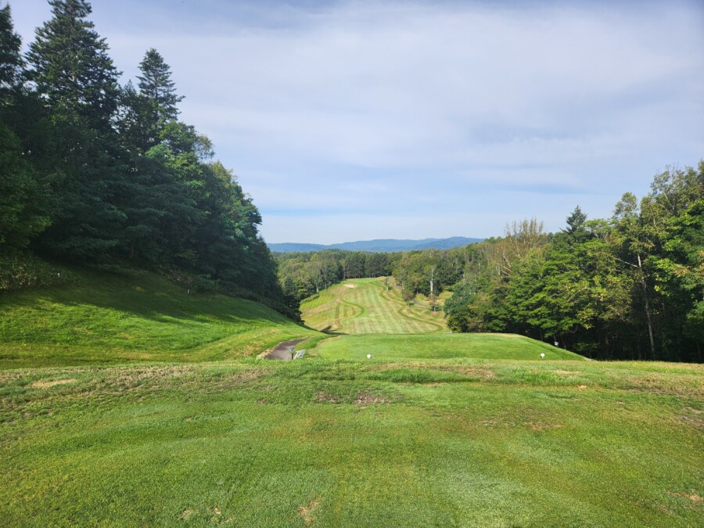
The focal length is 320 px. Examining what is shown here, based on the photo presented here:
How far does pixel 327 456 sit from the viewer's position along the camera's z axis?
674cm

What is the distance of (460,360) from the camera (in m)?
15.2

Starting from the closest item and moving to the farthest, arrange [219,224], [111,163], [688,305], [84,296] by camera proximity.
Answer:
[84,296], [688,305], [111,163], [219,224]

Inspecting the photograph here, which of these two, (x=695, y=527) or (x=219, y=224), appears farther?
(x=219, y=224)

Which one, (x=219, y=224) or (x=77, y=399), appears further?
(x=219, y=224)

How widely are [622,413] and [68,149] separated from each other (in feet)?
127

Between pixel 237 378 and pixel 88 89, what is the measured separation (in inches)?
1466

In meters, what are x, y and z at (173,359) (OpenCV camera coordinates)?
(-10.37, 5.53, 18.59)

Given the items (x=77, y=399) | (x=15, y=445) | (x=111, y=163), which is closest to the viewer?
(x=15, y=445)

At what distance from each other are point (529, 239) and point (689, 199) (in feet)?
147

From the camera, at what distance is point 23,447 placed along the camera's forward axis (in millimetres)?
6738

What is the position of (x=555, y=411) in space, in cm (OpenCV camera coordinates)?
(570, 414, 897)

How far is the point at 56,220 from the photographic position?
76.2ft

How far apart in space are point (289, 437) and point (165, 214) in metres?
33.6

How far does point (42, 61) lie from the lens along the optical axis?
31094 mm

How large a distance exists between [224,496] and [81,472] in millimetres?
2917

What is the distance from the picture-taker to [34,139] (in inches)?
935

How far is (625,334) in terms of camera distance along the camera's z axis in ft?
119

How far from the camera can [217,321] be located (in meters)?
28.2

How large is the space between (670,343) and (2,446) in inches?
1705

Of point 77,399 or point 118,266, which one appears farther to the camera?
point 118,266

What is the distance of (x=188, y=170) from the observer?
4150 centimetres

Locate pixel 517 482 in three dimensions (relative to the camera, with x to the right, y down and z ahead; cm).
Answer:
(302, 398, 585)
